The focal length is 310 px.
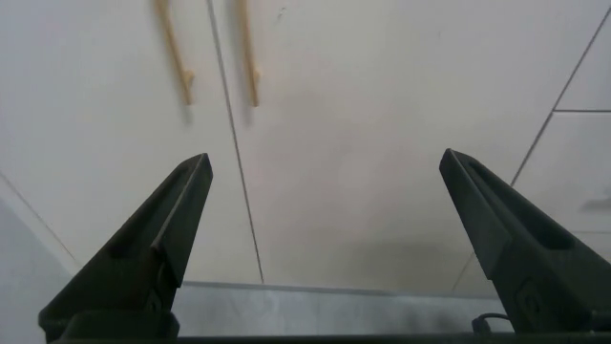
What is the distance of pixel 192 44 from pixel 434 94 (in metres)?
0.285

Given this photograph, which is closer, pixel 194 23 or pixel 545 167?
pixel 194 23

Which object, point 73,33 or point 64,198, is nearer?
point 73,33

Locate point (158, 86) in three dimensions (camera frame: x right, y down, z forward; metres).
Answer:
(-0.182, -0.112, 0.381)

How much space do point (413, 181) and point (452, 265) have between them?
24.8 centimetres

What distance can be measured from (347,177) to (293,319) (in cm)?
45.9

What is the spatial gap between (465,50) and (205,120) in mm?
322

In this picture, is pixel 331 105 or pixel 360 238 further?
pixel 360 238

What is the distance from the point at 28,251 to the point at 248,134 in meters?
0.549

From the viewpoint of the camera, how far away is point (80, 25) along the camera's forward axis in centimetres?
33.6

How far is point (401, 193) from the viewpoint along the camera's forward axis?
472 mm

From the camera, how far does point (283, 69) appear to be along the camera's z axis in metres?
0.354

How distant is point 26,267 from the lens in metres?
0.601

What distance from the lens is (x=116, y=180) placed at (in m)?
0.496

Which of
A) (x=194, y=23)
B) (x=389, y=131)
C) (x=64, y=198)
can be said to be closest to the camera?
(x=194, y=23)

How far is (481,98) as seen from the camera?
36.1cm

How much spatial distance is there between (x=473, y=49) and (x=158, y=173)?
45.6 centimetres

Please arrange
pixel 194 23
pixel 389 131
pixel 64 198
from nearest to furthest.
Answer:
pixel 194 23, pixel 389 131, pixel 64 198

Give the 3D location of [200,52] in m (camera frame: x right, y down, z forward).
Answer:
(-0.117, -0.141, 0.348)

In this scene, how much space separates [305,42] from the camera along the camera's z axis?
13.07 inches

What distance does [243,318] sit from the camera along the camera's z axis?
2.466 ft

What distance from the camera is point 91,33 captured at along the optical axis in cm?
34.2

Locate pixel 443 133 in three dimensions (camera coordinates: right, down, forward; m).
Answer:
(0.180, -0.055, 0.396)
